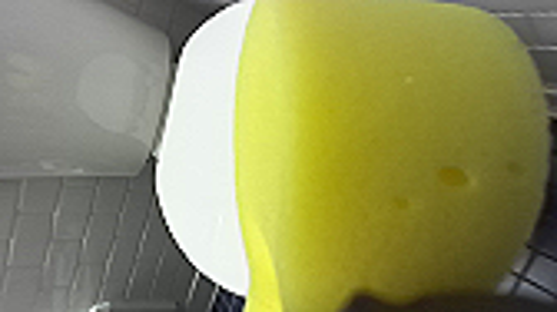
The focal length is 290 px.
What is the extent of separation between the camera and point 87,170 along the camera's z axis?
607 millimetres

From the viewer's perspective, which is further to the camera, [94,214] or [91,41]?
[94,214]

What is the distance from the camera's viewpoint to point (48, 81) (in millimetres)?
489

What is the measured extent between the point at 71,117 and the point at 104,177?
1.011ft

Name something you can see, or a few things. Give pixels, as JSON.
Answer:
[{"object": "sponge", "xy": [382, 151]}]

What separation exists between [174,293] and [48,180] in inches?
23.72

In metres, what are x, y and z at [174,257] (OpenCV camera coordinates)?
(-0.338, 0.346, 1.013)

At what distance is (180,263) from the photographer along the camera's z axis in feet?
3.412

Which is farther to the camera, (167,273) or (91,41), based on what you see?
(167,273)

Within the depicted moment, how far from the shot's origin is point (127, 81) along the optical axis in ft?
1.865

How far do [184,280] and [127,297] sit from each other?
191 mm

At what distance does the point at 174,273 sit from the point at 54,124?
2.320ft

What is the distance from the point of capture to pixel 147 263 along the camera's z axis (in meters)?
0.962

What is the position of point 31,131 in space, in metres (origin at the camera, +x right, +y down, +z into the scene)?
(-0.416, -0.048, 0.500)

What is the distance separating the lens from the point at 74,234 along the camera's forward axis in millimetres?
795

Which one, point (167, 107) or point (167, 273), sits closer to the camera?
point (167, 107)

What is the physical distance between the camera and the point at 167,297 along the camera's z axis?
3.480 feet

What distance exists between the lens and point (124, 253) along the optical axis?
90.3cm
